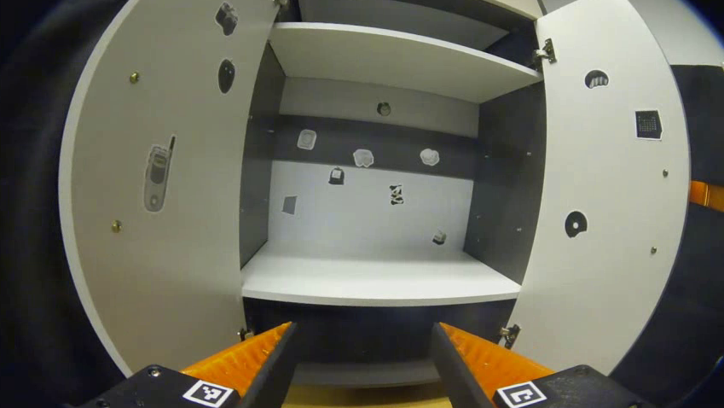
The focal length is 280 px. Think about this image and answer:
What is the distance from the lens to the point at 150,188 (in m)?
0.14

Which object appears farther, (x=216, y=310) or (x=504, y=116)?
(x=504, y=116)

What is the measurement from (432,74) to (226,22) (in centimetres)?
41.0

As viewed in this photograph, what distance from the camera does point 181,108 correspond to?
16.3 cm

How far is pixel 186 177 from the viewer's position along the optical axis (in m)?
0.19

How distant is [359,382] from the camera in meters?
0.36

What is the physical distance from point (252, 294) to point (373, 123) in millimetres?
465

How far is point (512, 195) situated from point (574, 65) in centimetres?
29.8

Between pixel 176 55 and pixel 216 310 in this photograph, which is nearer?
pixel 176 55

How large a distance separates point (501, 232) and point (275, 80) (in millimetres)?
565

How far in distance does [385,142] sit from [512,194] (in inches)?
11.86

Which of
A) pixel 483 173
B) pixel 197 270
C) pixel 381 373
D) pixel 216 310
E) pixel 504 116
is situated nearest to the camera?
pixel 197 270

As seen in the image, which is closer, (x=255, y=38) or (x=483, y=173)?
(x=255, y=38)

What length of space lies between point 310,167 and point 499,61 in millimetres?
452

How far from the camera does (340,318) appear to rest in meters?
0.56

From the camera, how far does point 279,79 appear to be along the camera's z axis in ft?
1.65

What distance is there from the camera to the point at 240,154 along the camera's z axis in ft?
1.02

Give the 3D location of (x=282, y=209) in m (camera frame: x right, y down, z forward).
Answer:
(-0.180, 0.014, 0.598)

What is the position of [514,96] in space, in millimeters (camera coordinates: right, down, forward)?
(309, -251, 454)

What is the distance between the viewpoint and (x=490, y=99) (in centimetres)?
54.7

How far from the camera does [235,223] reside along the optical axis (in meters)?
0.32

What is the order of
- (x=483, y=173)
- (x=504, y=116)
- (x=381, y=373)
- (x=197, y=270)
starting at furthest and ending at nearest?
(x=483, y=173) → (x=504, y=116) → (x=381, y=373) → (x=197, y=270)

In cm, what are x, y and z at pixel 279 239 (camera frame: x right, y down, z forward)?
(-19.1, 9.2, 60.4)
